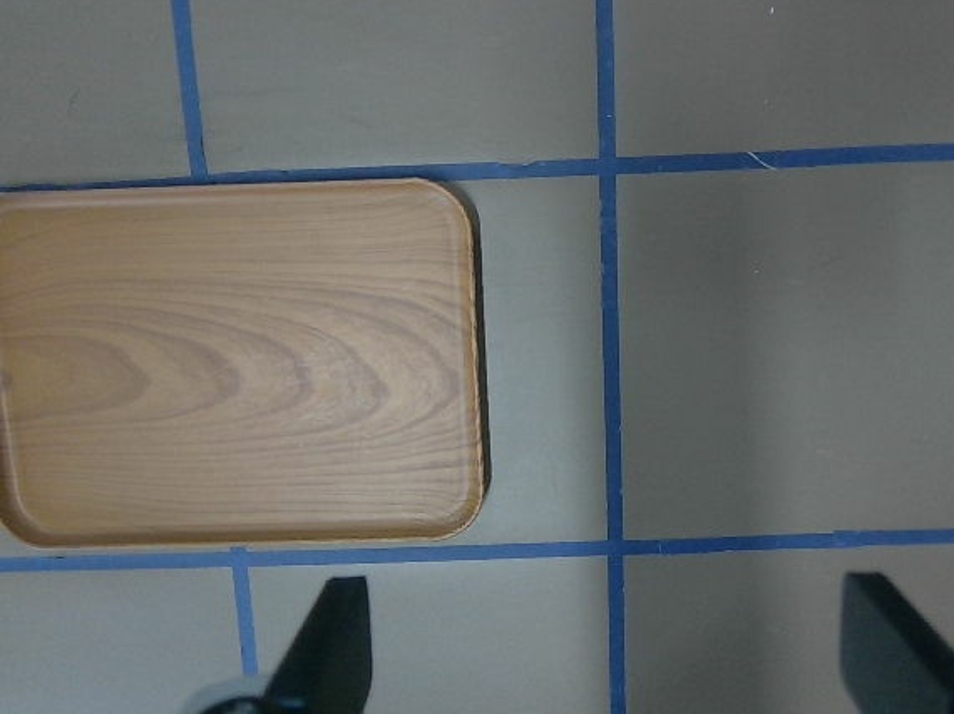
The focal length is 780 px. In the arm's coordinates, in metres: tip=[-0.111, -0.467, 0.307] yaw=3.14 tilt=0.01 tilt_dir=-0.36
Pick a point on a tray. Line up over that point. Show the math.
Tray: at (240, 363)
Where the gripper would land: (567, 351)
Error right in the picture ≈ -0.203 m
Error up in the picture ≈ -0.003 m
Picture right, in the arm's axes = (cos(yaw), sin(yaw)) = (cos(3.14), sin(3.14)) = (-1.000, 0.002)
Picture up, in the arm's axes = (-sin(yaw), cos(yaw)) = (-0.002, -1.000)
Move = error right * picture right + error up * picture up = -0.203 * (-1.000, 0.002) + (-0.003) * (-0.002, -1.000) = (0.203, 0.003) m
New position = tip + move = (-0.111, -0.467) + (0.203, 0.003) = (0.092, -0.464) m
Length of the move = sqrt(0.203^2 + 0.003^2) = 0.203 m
Lined up already (within 0.02 m)? 0.203 >= 0.02, so no
